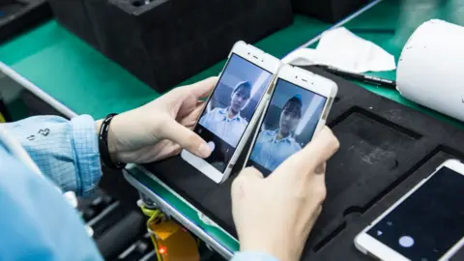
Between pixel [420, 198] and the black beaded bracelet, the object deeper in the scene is the black beaded bracelet.
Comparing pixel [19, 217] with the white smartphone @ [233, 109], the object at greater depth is the white smartphone @ [233, 109].
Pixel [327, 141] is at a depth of 87.8 centimetres.
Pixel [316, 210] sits 87.2 centimetres from the camera.
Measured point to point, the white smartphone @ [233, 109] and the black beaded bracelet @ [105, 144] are 15.9 centimetres apart.
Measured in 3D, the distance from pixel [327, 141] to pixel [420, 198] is 10.6 centimetres.
